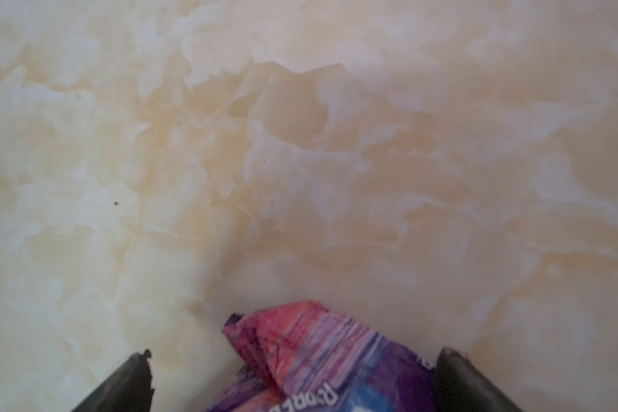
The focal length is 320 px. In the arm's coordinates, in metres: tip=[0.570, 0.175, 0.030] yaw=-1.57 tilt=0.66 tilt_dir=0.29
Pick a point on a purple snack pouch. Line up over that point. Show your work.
Purple snack pouch: at (322, 408)
Going straight down, the gripper lands at: (287, 368)
Error right in the picture ≈ 0.013 m
Error up in the picture ≈ 0.000 m
Picture right, in the arm's axes = (cos(yaw), sin(yaw)) = (cos(-1.57), sin(-1.57)) = (0.001, -1.000)
Picture up, in the arm's axes = (-sin(yaw), cos(yaw)) = (1.000, 0.001)
Move = error right × picture right + error up × picture up = 0.013 × (0.001, -1.000) + 0.000 × (1.000, 0.001) = (0.000, -0.013) m
Goal = tip + move = (0.570, 0.175) + (0.000, -0.013) = (0.570, 0.162) m
Distance to move = √(0.000² + (-0.013)²) = 0.013 m
Lined up already (within 0.02 m)? 0.013 < 0.02, so yes
